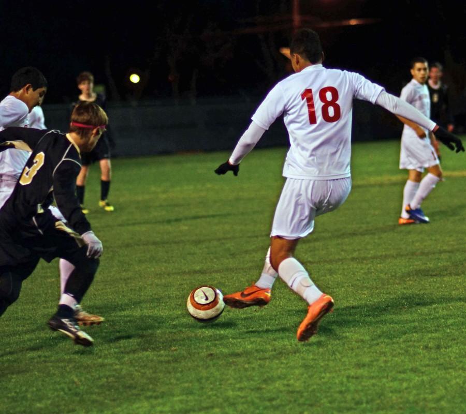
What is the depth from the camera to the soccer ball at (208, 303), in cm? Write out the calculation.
Edges: (186, 304), (225, 304)
Actual span across the view ≈ 26.8 cm
Span in the image = 225 − 186 = 39 px
Focal length ≈ 1770 px
Distance from the camera = focal length × actual span ÷ span in the image = 1770 × 26.8 ÷ 39 = 1216.3 cm
